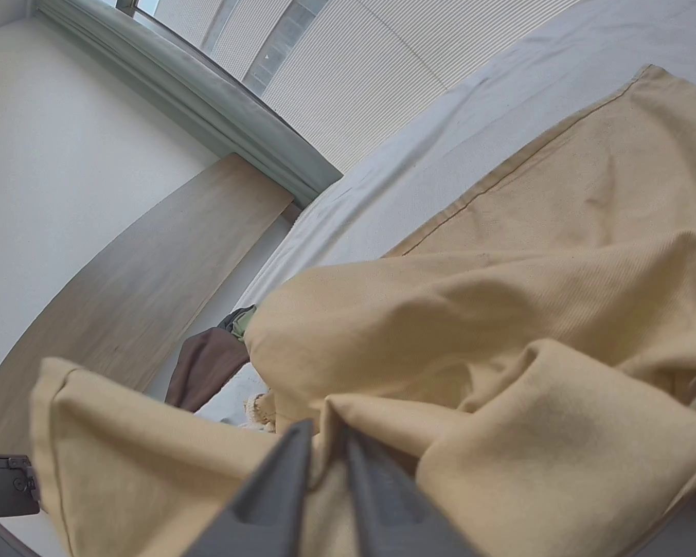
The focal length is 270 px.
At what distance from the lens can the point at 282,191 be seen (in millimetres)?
1260

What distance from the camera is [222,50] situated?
3.223ft

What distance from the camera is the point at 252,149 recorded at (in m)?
1.115

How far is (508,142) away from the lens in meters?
0.226

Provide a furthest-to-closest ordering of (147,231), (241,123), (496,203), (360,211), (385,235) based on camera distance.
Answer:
(241,123) → (147,231) → (360,211) → (385,235) → (496,203)

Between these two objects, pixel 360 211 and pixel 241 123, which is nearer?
pixel 360 211

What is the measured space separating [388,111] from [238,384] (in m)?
1.087

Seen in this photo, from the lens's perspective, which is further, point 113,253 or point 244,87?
point 244,87

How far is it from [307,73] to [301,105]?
147 mm

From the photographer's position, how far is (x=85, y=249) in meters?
0.645

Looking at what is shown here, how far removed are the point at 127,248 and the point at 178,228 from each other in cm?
20.2

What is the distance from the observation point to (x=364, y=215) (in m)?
0.428

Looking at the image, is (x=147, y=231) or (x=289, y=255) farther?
(x=147, y=231)

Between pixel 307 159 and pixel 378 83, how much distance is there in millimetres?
437

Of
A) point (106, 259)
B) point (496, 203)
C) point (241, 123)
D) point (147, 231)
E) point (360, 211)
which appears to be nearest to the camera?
point (496, 203)

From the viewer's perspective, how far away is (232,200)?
3.490 feet

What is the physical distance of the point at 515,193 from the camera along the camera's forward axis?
0.558 feet

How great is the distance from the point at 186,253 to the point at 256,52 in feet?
3.215

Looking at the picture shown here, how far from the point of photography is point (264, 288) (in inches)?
24.54

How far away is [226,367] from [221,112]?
3.846 ft

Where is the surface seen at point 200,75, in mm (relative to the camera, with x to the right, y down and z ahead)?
(-622, -895, 888)

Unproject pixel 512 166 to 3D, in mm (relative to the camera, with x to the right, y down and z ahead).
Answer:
(133, -90, 187)

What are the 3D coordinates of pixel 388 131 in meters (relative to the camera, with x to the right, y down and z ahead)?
(0.171, -0.592, 1.003)
